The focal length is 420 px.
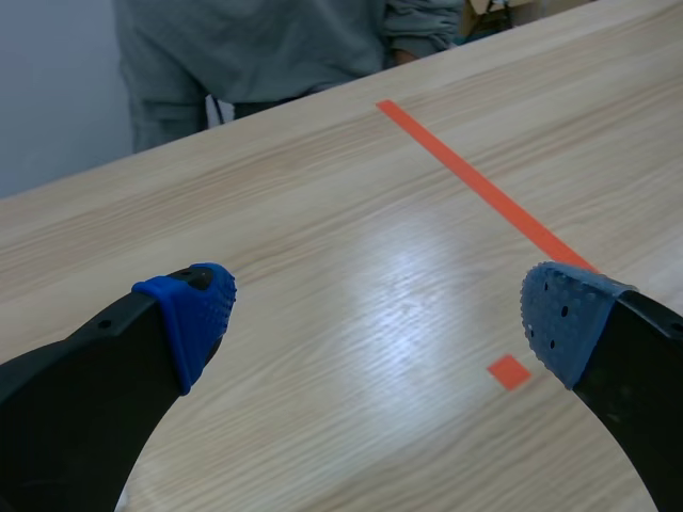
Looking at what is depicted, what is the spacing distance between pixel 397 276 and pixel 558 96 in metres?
0.29

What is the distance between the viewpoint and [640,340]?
0.256 feet

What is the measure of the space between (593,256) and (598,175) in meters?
0.10

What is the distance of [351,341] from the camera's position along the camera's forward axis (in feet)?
0.91

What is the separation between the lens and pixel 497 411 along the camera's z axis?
242 mm

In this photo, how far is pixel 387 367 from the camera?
0.864ft

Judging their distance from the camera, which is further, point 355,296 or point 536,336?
point 355,296

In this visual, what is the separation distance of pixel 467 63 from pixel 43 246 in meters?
0.47

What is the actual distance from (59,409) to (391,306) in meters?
0.24

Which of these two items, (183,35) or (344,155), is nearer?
(344,155)

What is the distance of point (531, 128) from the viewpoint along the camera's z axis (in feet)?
1.33

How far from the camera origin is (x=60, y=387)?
65 mm

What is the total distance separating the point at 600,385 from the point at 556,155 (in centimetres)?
34.4

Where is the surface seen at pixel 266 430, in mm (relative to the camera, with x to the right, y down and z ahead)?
(-46, 97, 244)

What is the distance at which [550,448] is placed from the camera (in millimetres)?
228

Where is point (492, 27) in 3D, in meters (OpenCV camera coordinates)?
(0.545, -0.877, 1.536)

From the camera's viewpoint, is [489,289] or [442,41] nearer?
[489,289]

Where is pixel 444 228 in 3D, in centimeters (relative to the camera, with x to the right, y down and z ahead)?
(7.9, -2.8, 33.2)

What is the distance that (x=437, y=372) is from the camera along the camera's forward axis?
0.26 m

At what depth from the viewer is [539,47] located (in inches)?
19.72

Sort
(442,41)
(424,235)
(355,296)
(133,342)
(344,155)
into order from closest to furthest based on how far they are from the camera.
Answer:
(133,342), (355,296), (424,235), (344,155), (442,41)

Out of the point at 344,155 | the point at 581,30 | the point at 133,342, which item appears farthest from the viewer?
the point at 581,30
